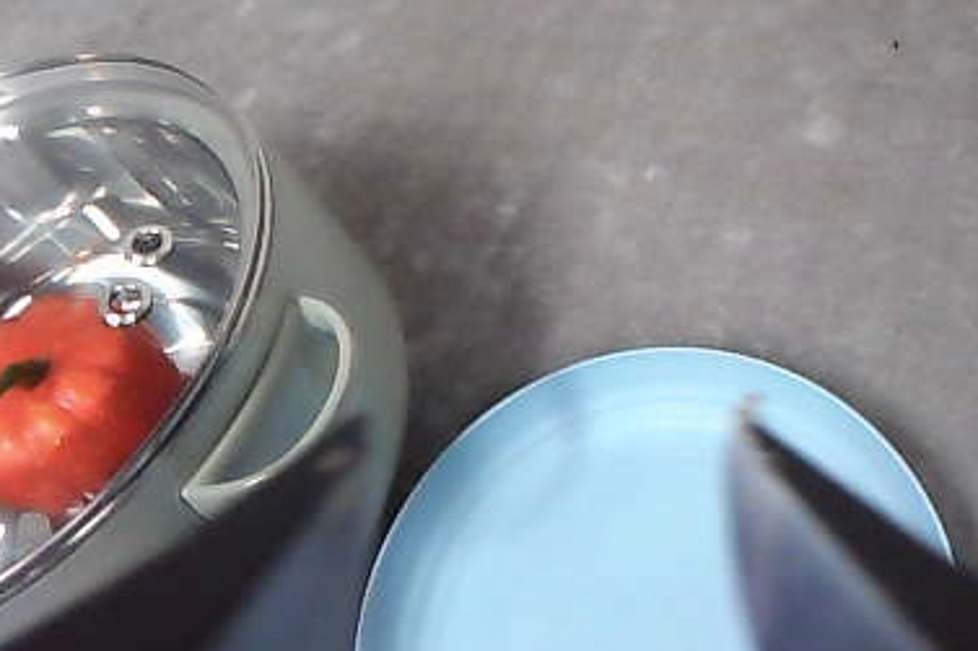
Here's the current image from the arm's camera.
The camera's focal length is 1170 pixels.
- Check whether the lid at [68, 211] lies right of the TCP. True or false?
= False
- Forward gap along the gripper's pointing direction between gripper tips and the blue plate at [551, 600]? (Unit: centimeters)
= 22.2
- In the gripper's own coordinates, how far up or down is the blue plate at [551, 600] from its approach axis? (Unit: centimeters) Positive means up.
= -20.3
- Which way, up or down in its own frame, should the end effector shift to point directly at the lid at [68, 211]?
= down
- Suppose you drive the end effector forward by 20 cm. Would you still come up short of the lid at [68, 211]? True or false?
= True
